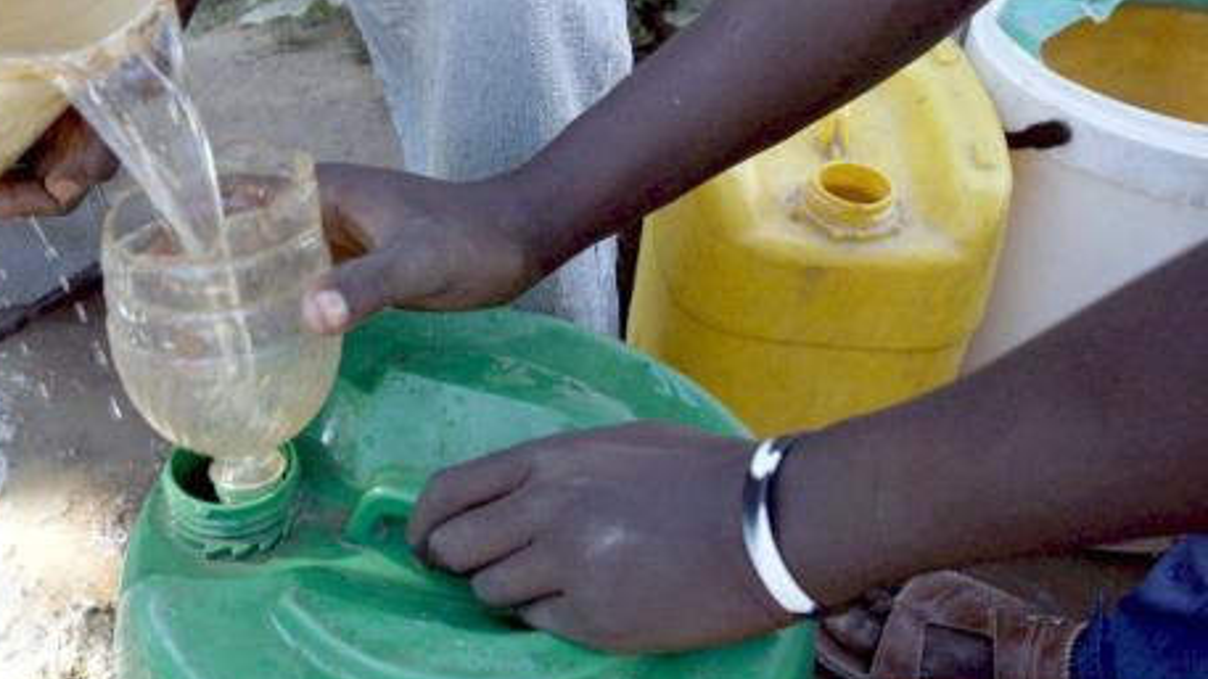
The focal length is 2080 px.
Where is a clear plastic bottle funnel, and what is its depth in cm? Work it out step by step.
Position in the image: (226, 321)
Edges: (223, 500), (228, 151)
Size in the image = sqrt((228 - 223)^2 + (500 - 151)^2) = 349 px
True size ≈ 16.1 cm
Depth = focal length * true size / size in the image = 2080 * 16.1 / 349 = 96.0 cm
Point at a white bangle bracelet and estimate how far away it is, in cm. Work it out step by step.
Position in the image: (765, 535)
Edges: (757, 447), (786, 611)
Size in the image = sqrt((786 - 757)^2 + (611 - 447)^2) = 167 px
True size ≈ 6.8 cm
Depth = focal length * true size / size in the image = 2080 * 6.8 / 167 = 84.7 cm
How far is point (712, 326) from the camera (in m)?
1.27
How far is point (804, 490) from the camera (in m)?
0.84
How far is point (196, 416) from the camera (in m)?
0.96
